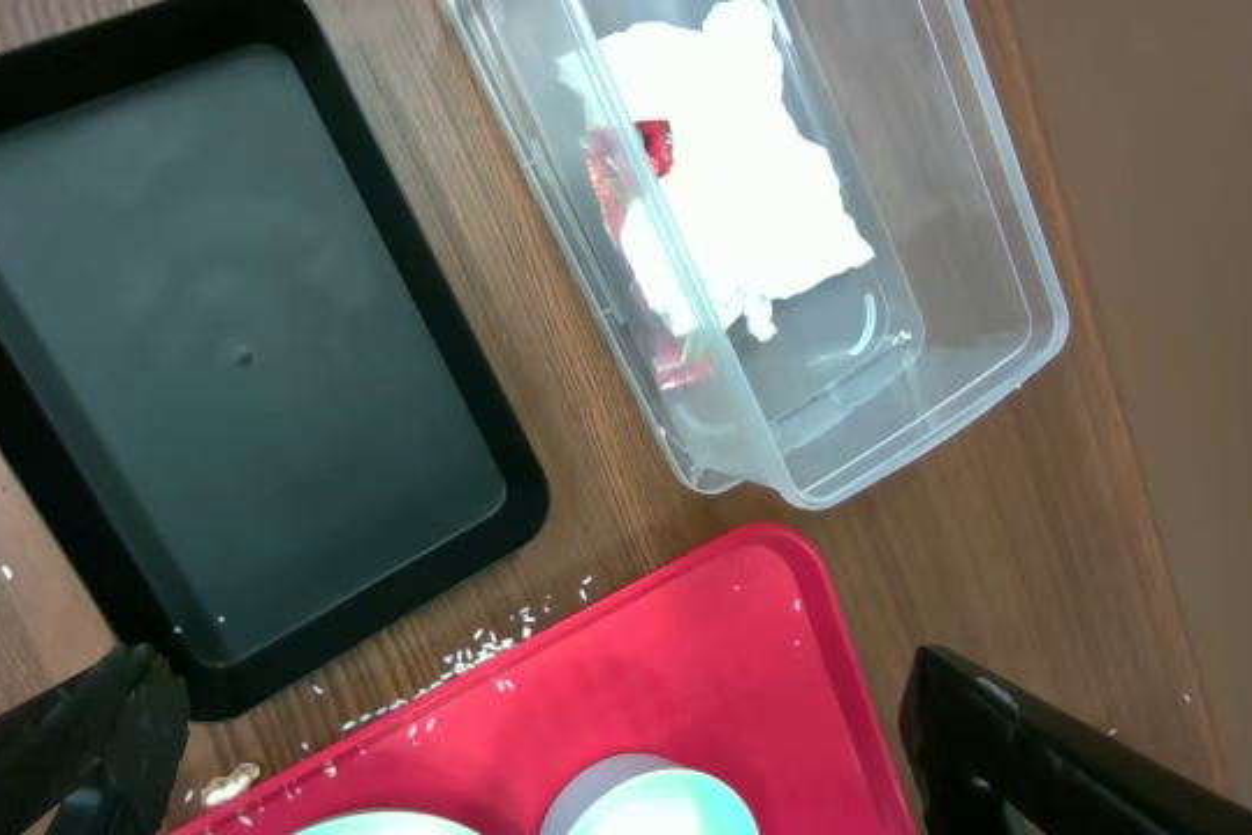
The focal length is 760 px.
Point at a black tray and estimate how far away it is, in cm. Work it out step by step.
Pixel: (121, 195)
Edges: (40, 45), (385, 622)
Size in pixels = sqrt((385 - 40)^2 + (622 - 45)^2) = 672 px
True size ≈ 28.9 cm
Depth = focal length * true size / size in pixels = 760 * 28.9 / 672 = 32.7 cm
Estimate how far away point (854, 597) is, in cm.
45.9
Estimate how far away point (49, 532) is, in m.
0.319
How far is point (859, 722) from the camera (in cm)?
45.0
